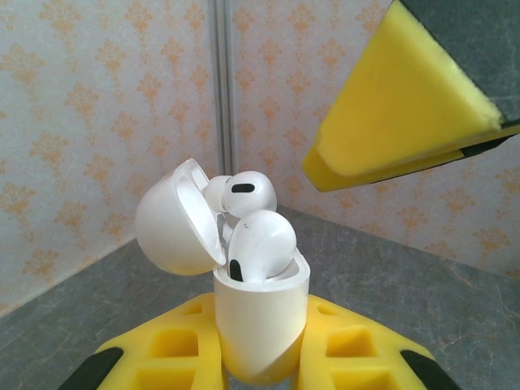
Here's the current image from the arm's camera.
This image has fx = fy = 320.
Prompt: Is the lid on the right-hand or left-hand side of the earbud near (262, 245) in this picture?
Response: left

Prompt: Is the lid more than 4.3 centimeters wide from edge to edge?
Response: no

